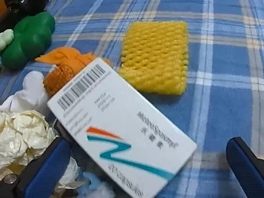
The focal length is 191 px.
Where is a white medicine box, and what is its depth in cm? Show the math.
Pixel: (121, 133)
Endpoints: (92, 160), (147, 99)
Size in pixels = √((147 - 92)² + (160 - 99)²) = 82 px
Physical size ≈ 4.9 cm
Distance from the camera = focal length × physical size / size in pixels = 191 × 4.9 / 82 = 11.4 cm
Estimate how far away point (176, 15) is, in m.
0.204
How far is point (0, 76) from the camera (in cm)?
21.1
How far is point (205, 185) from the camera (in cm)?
10.7
